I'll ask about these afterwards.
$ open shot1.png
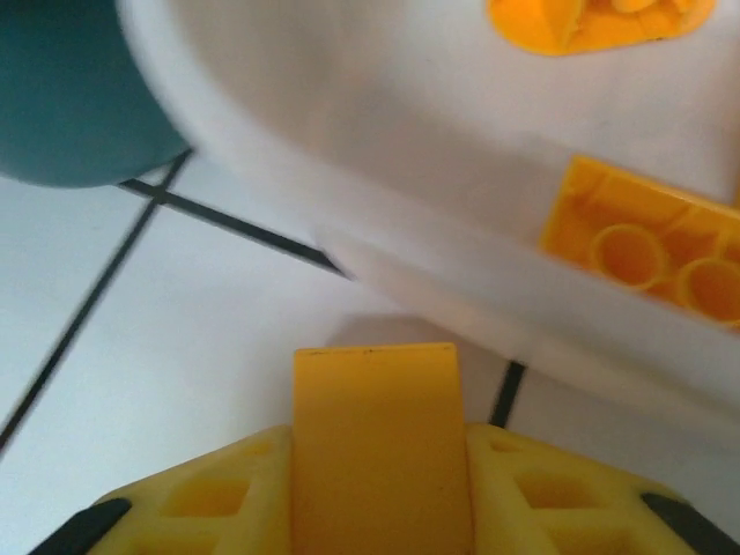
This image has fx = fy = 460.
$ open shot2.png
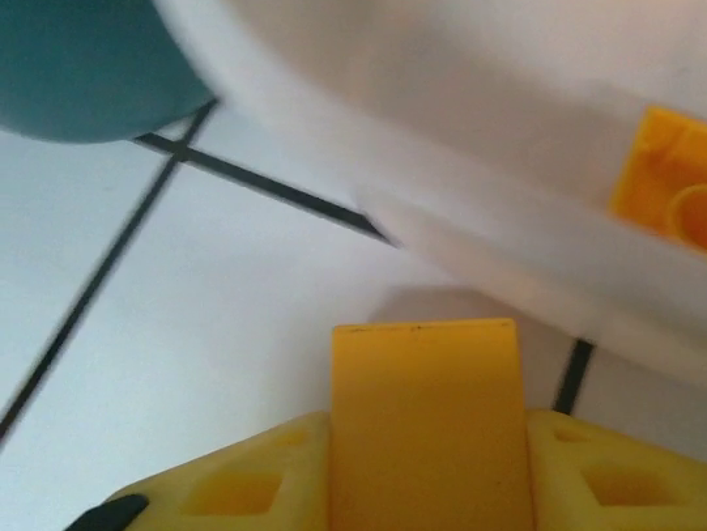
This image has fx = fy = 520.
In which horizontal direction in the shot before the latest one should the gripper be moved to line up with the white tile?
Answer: left
